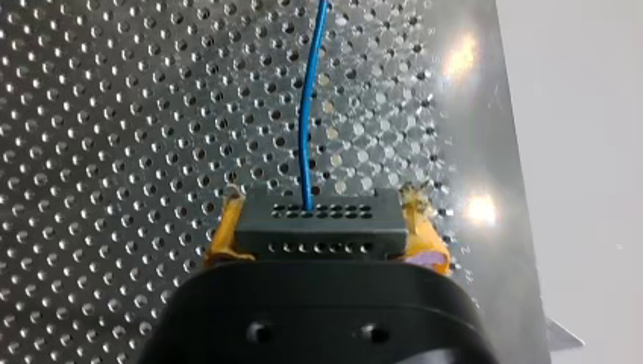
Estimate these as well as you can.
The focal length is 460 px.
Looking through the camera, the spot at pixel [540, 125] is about 36.0 centimeters away.
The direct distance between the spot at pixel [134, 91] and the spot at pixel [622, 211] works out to 39.5 centimeters.
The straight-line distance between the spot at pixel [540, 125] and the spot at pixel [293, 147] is 19.4 centimeters.
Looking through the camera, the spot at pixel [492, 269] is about 35.2 centimeters away.
